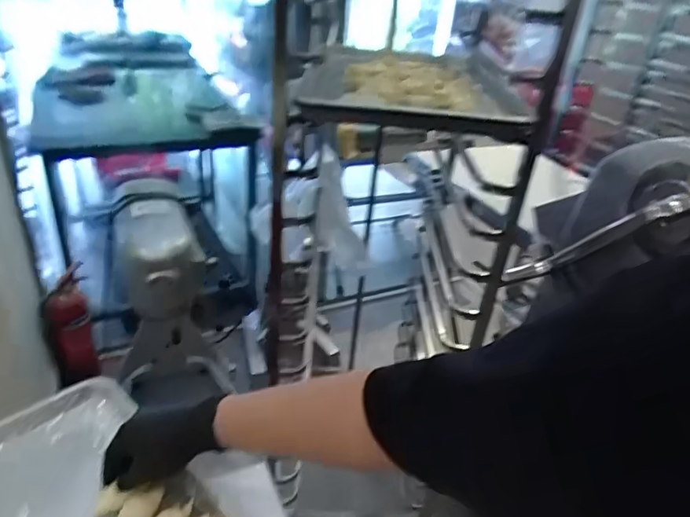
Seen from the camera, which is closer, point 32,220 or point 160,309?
point 160,309

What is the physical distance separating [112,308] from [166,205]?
2.508 feet

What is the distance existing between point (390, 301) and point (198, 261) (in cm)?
145.7

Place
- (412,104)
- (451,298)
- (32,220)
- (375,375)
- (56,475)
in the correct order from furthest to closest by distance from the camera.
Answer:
(32,220), (451,298), (412,104), (56,475), (375,375)

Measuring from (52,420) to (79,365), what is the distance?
5.182 ft

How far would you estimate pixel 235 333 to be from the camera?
230.6 centimetres

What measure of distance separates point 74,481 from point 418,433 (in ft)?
1.615

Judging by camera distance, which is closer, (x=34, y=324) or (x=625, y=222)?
(x=625, y=222)

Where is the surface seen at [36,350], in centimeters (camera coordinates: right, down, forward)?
(-93.6, 27.8, 155.0)

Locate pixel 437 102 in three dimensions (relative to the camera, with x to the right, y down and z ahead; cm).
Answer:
(16.9, -28.5, 93.3)

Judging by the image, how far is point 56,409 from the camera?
2.185 feet

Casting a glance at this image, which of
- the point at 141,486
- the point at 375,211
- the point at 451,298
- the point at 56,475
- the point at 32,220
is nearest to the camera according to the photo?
the point at 141,486

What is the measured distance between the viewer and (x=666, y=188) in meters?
0.905

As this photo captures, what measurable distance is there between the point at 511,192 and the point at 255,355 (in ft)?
5.802

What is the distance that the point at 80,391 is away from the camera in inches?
26.95

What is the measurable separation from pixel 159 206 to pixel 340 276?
1271 mm

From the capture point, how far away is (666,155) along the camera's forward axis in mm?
978

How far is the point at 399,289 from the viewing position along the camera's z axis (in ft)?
9.316

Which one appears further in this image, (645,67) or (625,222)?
(645,67)

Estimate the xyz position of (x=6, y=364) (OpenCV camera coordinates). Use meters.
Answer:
(-0.968, 0.303, 1.461)

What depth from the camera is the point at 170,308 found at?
64.77 inches

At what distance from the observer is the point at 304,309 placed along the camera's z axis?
201.2 centimetres

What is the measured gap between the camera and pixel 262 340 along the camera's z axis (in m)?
1.966
